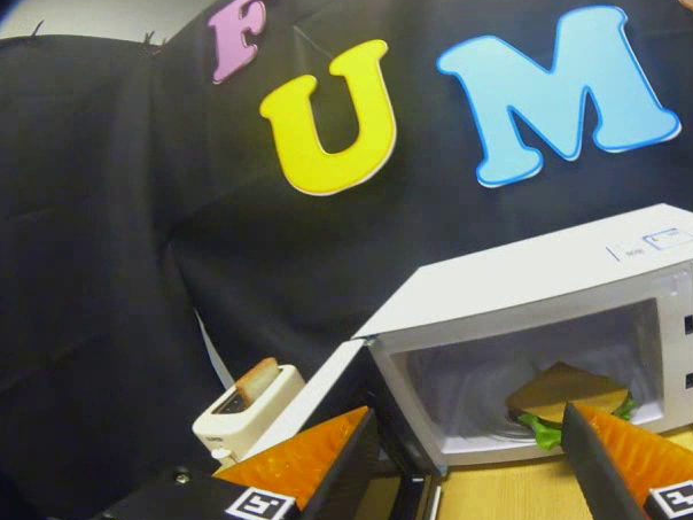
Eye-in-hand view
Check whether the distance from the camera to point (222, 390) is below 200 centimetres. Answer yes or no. yes
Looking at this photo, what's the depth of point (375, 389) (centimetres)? I'd estimate 33.6 centimetres.
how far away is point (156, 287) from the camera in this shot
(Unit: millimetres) Its depth is about 931 millimetres.
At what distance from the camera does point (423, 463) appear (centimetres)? About 35.2 centimetres.
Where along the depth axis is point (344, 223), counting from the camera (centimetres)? Its depth is about 73.6 centimetres.
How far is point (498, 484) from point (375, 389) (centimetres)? They're about 19.2 centimetres apart.
